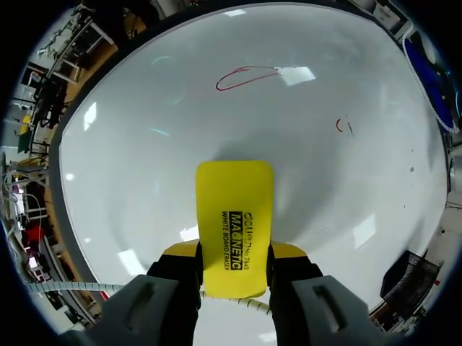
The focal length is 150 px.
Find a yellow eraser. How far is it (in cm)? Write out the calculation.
Position in the image: (233, 189)
Edge pixels: (198, 229), (270, 229)
Apparent size = 270 - 198 = 72 px
Physical size: about 4.7 cm
Depth = focal length * physical size / apparent size = 150 * 4.7 / 72 = 9.8 cm
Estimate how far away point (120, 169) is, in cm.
13.3
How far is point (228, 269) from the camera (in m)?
0.092
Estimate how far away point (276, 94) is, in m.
0.118
